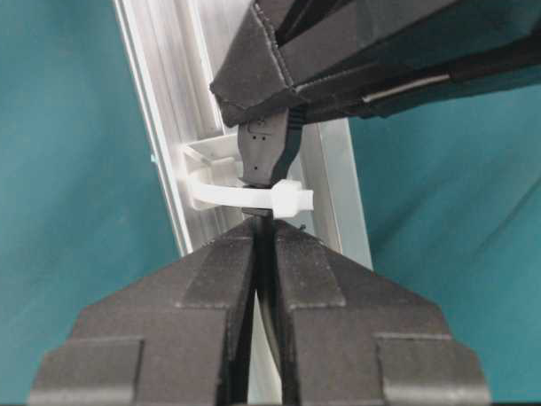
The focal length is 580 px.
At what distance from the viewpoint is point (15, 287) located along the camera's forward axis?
0.623ft

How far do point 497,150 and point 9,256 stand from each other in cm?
19.2

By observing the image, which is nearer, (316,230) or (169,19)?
(169,19)

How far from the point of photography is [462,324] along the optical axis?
25.5cm

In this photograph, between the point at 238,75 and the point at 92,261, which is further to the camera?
the point at 92,261

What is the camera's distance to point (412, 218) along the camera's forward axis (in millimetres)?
236

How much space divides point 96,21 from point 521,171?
18.1cm

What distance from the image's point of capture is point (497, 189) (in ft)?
0.811

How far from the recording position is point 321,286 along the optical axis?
0.095 meters

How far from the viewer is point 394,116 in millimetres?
224

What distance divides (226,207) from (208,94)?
3.6cm

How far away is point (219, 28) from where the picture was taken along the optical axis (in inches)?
6.71

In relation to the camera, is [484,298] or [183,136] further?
[484,298]

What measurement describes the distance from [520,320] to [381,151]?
0.111 m

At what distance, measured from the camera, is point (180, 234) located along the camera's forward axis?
19.0 cm

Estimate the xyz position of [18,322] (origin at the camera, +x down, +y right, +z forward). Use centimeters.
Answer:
(4.0, -8.5, 19.3)

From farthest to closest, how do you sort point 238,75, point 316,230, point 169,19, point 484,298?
point 484,298 → point 316,230 → point 169,19 → point 238,75

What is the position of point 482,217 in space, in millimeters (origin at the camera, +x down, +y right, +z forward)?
(6, 90, 248)

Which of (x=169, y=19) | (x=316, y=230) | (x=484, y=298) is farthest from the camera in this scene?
(x=484, y=298)

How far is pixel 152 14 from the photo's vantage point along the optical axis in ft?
0.549

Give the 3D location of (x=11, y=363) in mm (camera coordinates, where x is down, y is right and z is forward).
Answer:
(54, -88, 195)

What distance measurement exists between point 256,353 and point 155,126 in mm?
82

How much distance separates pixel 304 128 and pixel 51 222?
3.47 inches
